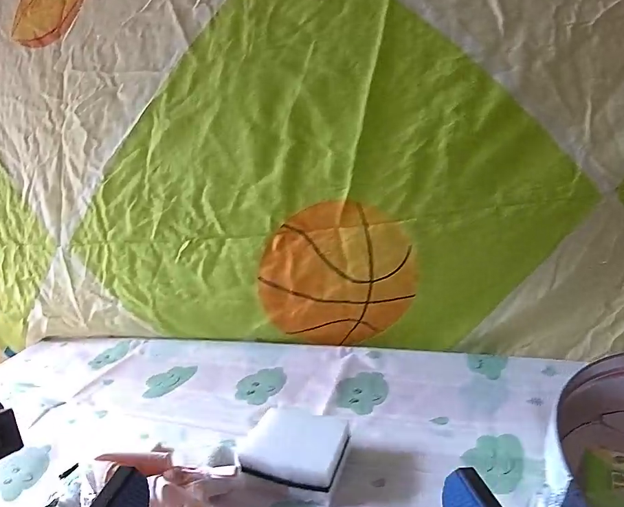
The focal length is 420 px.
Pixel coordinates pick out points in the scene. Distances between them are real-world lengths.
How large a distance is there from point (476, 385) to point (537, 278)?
11.5 centimetres

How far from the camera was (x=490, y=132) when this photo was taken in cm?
31.3

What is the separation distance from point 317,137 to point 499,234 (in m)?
0.171

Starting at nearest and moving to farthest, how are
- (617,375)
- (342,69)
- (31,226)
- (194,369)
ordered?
1. (617,375)
2. (342,69)
3. (194,369)
4. (31,226)

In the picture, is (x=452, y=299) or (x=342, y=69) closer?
(x=342, y=69)

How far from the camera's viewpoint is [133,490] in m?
0.089

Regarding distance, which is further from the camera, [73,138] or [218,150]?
[73,138]

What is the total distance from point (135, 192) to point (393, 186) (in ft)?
0.812

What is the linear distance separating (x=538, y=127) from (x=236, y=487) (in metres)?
0.349

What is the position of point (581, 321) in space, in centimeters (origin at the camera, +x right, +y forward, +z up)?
(26.5, 35.2, -5.1)

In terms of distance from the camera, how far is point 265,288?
0.397 m

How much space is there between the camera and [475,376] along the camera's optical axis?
0.343 m

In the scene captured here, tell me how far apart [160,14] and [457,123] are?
11.44 inches

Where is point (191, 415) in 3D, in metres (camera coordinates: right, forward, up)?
(-0.098, 0.313, -0.128)

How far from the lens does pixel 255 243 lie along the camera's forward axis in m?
0.384

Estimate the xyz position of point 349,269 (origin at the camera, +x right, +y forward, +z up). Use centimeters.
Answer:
(3.3, 37.2, -1.4)

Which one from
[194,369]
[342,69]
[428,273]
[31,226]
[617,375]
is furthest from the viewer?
[31,226]

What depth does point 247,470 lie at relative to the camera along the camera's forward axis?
0.221 m

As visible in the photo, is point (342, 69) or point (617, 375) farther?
point (342, 69)

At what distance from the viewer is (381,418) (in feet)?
0.965

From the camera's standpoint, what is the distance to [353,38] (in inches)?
12.63

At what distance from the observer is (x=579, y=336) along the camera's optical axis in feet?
1.168

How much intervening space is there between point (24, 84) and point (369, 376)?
20.38 inches
